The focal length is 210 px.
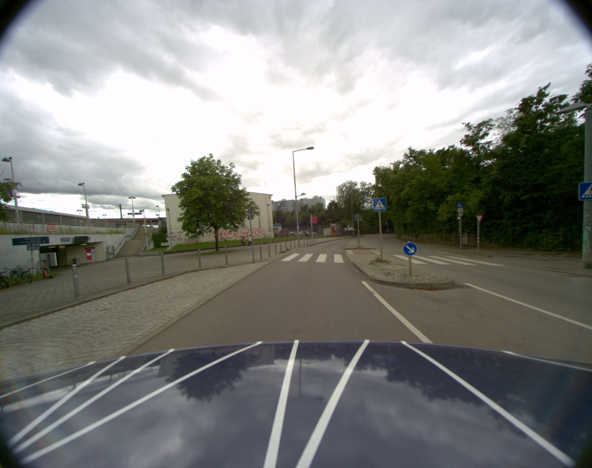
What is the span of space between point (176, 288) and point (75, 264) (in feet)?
95.6

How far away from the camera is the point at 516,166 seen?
13009 millimetres

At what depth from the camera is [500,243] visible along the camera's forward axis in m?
15.1

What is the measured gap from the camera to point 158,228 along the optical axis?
125 ft

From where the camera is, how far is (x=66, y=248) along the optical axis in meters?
24.4

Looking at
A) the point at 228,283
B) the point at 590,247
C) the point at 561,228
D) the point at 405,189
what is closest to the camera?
the point at 228,283

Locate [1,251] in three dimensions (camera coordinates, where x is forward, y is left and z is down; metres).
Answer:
(14.93, 21.20, 1.09)

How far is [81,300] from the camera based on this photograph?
5.87 metres

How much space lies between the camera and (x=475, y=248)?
17051 millimetres

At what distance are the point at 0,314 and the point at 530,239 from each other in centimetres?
2422

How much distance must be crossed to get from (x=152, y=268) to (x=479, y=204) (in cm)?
2374

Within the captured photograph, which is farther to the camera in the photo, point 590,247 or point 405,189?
point 405,189

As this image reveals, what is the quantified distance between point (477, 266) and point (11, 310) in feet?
56.9

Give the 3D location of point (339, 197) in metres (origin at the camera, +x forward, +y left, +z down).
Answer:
(52.99, -10.73, -9.85)

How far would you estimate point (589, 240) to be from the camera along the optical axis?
37.0ft

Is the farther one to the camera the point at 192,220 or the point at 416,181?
the point at 192,220

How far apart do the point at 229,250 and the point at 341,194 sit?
112 ft

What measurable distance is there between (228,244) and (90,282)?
2132 centimetres

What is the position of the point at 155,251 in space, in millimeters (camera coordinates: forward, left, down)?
(28594, 19485, 2121)

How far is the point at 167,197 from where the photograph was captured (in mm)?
34920

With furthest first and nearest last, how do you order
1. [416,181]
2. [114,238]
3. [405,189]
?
[114,238], [405,189], [416,181]

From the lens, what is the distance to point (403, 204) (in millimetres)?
26153
